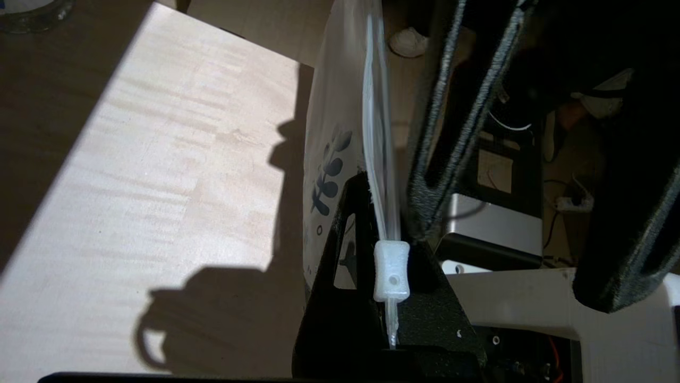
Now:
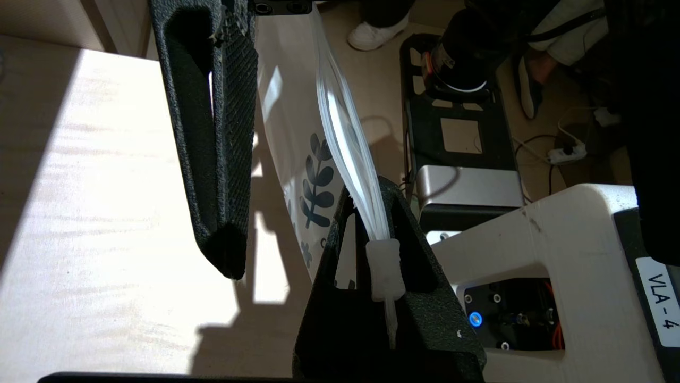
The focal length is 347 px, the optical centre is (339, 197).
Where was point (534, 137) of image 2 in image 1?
[547, 180]
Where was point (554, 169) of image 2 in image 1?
[558, 217]
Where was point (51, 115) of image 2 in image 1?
[111, 64]
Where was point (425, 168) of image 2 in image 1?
[455, 195]
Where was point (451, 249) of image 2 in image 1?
[469, 285]
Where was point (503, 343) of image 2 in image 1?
out of view
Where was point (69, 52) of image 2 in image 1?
[143, 4]
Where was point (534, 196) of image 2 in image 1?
hidden
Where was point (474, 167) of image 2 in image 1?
[501, 206]
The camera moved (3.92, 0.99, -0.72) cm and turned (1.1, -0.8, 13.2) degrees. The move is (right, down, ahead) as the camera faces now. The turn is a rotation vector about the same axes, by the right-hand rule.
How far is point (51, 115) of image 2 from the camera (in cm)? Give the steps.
Match in image 1: (111, 64)
Lens distortion: small
With the camera's turn undone = (111, 64) rotated by (-1.1, 0.8, -13.2) degrees = (96, 127)
Shift in x = 96 − 51 = 45 px
Pixels from centre = 96 − 339 = -243 px
Depth = (focal length × move right − pixels from centre × move ahead) ÷ shift = (347 × 3.92 − (-243) × (-0.72)) ÷ 45 = (1360.24 − 174.96) ÷ 45 = 1185.28 ÷ 45 = 26.3 cm
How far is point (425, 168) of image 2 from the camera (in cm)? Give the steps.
Match in image 1: (455, 195)
Lens distortion: small
With the camera's turn undone = (455, 195) rotated by (-1.1, 0.8, -13.2) degrees = (458, 175)
Shift in x = 458 − 425 = 33 px
Pixels from centre = 458 − 339 = 119 px
Depth = (focal length × move right − pixels from centre × move ahead) ÷ shift = (347 × 3.92 − 119 × (-0.72)) ÷ 33 = (1360.24 − (-85.68)) ÷ 33 = 1445.92 ÷ 33 = 43.8 cm
